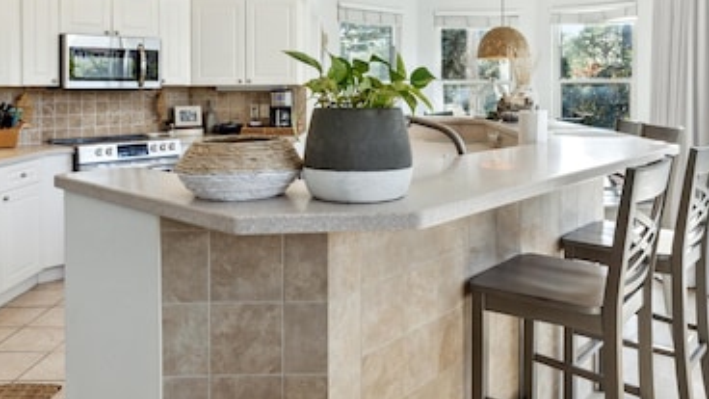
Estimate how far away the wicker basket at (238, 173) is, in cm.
147.7
